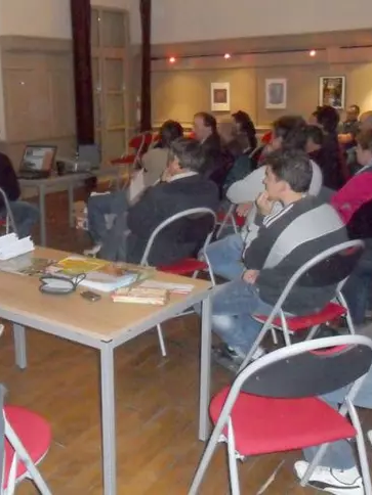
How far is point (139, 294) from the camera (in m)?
2.197
